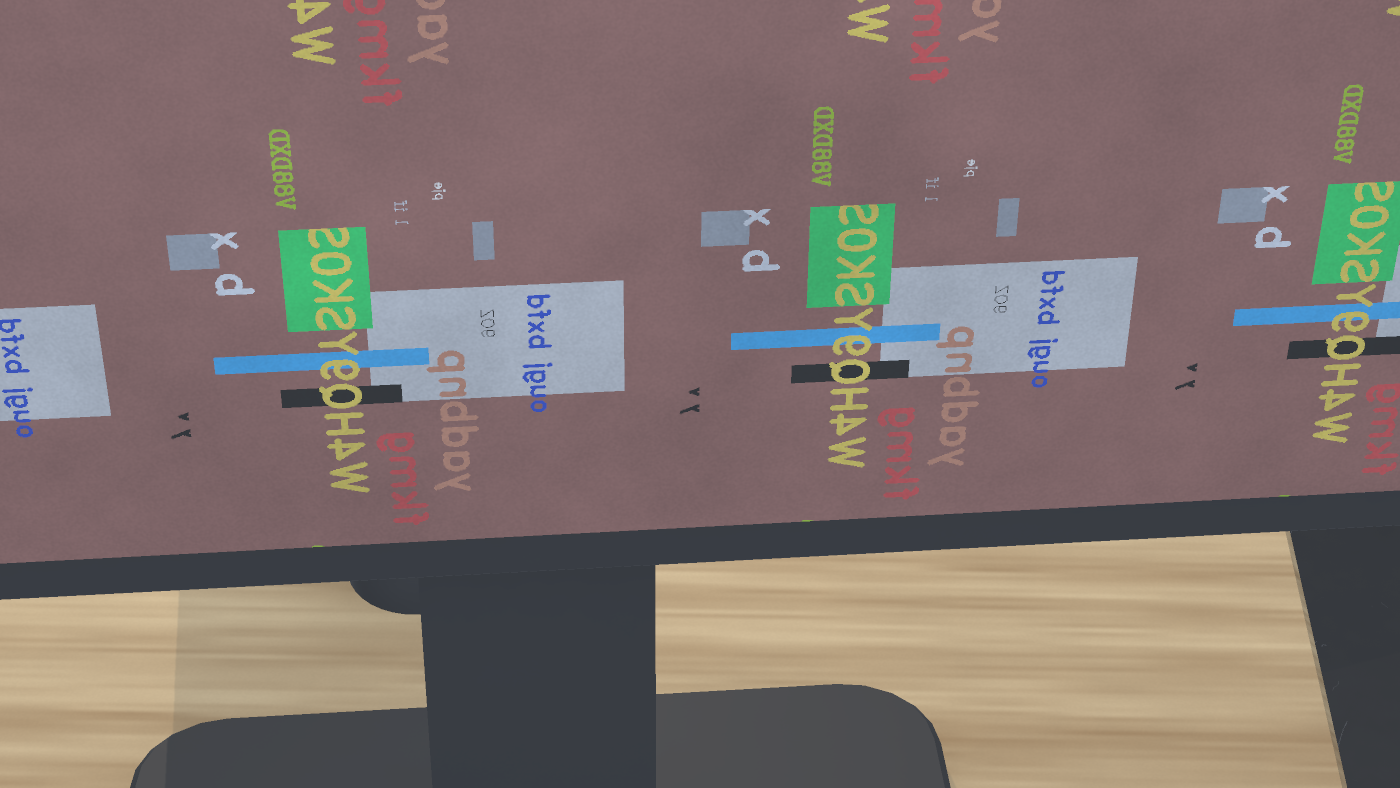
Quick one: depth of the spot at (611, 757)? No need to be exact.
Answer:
72 centimetres
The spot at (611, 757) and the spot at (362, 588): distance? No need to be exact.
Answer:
16 centimetres
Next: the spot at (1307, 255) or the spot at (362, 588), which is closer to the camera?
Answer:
the spot at (1307, 255)
